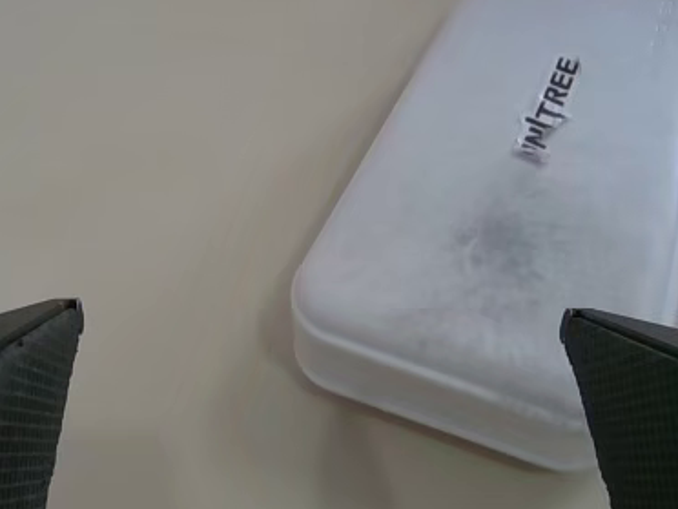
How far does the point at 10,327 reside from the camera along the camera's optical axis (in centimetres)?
8.0

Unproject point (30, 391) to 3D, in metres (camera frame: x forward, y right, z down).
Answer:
(0.077, -0.035, 0.015)

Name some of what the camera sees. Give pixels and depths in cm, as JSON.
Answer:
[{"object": "box", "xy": [520, 216], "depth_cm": 15.7}]

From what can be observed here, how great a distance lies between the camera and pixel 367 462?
0.502 ft

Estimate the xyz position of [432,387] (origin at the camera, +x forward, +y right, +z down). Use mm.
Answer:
(141, 18, 26)

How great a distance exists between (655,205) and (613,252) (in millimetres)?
18

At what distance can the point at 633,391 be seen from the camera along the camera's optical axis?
8.7 cm

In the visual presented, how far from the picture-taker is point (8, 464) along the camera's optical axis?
0.07m

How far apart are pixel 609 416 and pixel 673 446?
15mm

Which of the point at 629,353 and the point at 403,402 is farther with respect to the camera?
the point at 403,402

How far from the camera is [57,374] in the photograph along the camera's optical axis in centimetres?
8.9

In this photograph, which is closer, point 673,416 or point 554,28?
point 673,416

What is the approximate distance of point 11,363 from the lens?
7.2 cm

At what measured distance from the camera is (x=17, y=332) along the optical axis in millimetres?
78

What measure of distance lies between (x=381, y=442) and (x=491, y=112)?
0.08m

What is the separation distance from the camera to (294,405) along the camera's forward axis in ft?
0.53

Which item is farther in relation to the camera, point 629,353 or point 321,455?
point 321,455

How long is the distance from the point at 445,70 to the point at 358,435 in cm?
9.5
